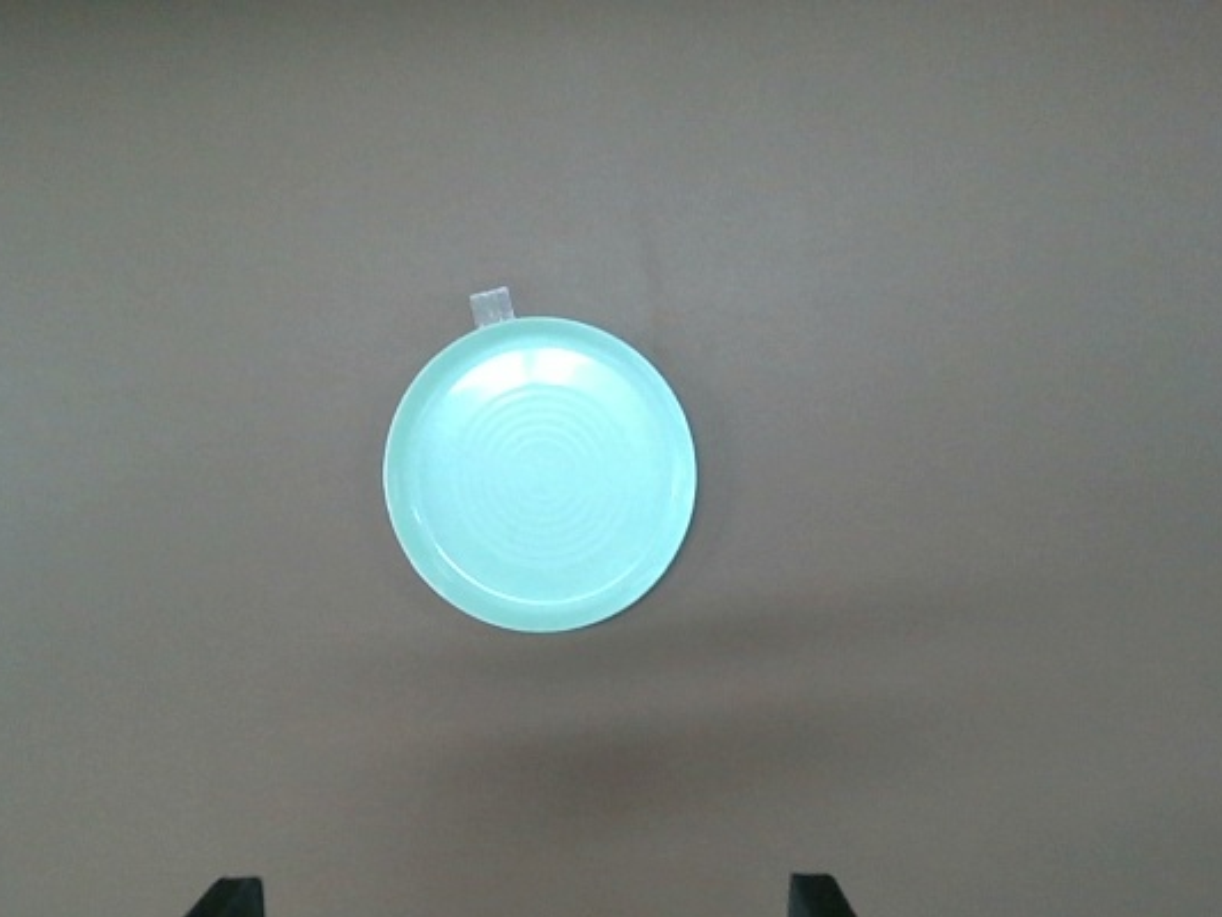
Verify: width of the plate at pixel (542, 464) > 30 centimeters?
no
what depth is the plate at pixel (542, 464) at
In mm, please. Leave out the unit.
532
